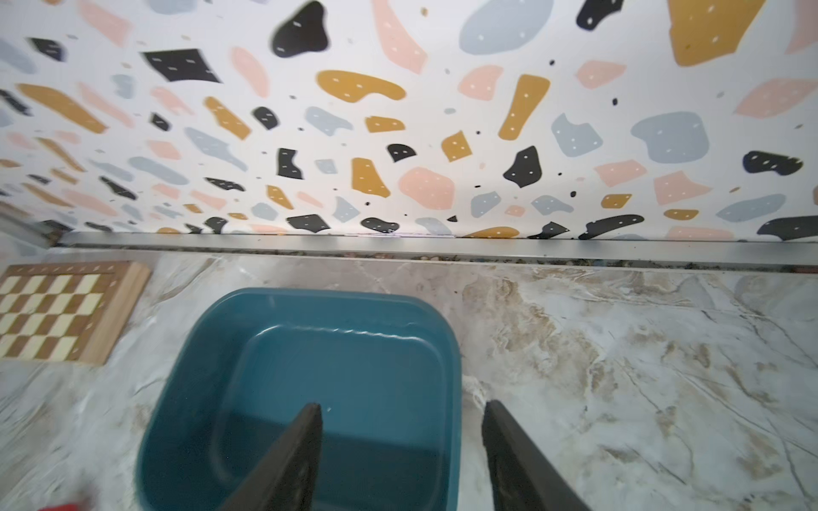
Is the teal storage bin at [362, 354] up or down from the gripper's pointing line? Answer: Down
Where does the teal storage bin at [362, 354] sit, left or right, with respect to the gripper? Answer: Left
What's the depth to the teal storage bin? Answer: Approx. 281mm
